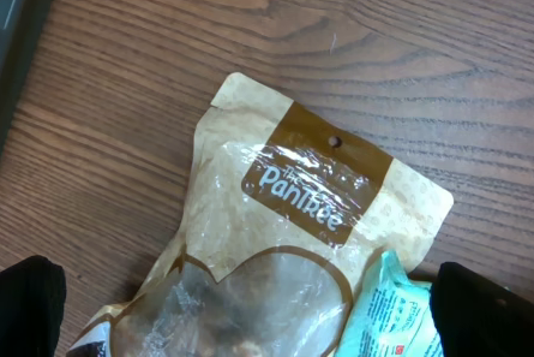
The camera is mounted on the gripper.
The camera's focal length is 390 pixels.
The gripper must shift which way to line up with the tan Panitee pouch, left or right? right
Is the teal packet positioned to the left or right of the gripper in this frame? right
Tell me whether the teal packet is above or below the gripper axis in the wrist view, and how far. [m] 0.107 down
